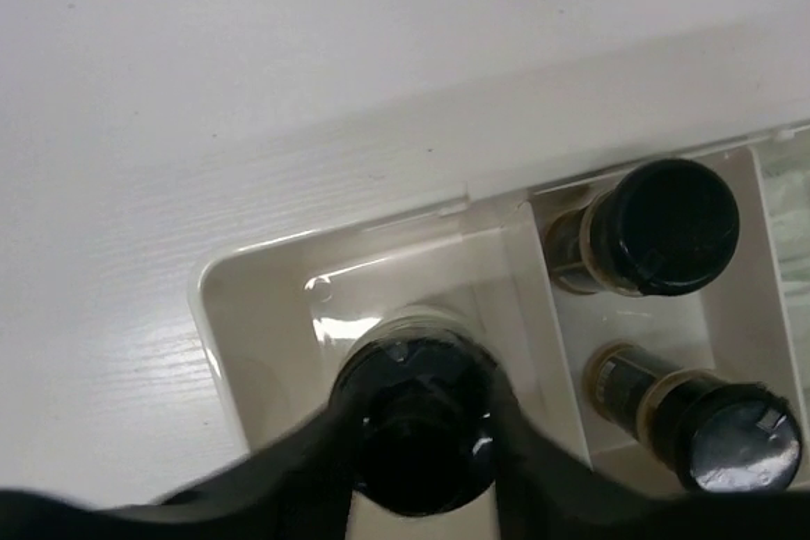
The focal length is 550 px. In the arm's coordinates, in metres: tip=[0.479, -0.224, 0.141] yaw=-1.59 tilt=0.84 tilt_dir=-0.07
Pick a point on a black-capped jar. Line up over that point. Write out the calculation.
Black-capped jar: pixel (657, 235)
Where the gripper would land: (422, 391)
Error right in the image ≈ 0.068 m
Error up in the image ≈ 0.044 m
Image right, in the arm's axes = (cos(yaw), sin(yaw)) = (cos(-1.59), sin(-1.59)) = (-0.019, -1.000)
Image up, in the arm's axes = (-sin(yaw), cos(yaw)) = (1.000, -0.019)
Move = error right × image right + error up × image up = 0.068 × (-0.019, -1.000) + 0.044 × (1.000, -0.019) = (0.043, -0.069) m
New position = tip + move = (0.479, -0.224) + (0.043, -0.069) = (0.522, -0.293) m
Length of the move = √(0.043² + (-0.069)²) = 0.081 m
Lined up already (within 0.02 m)? 0.081 ≥ 0.02, so no
